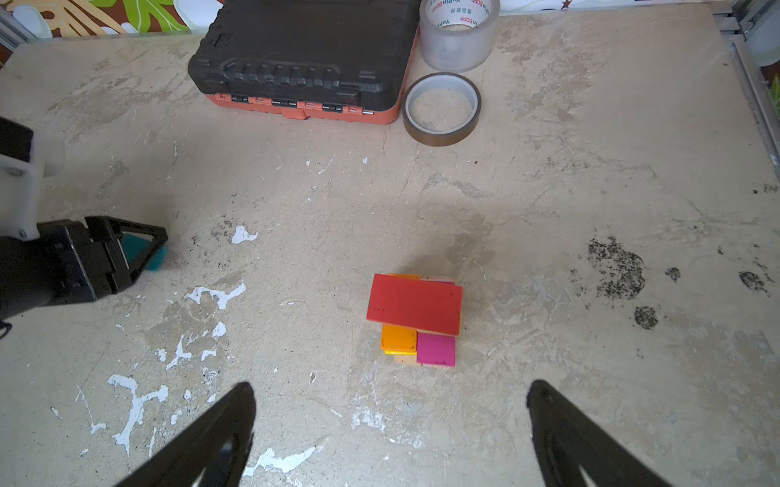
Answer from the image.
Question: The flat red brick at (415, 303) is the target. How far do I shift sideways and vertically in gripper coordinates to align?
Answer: Right by 2.0 centimeters / down by 2.9 centimeters.

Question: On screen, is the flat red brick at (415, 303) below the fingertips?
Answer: No.

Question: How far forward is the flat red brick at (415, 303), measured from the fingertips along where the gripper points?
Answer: 8.3 centimeters.

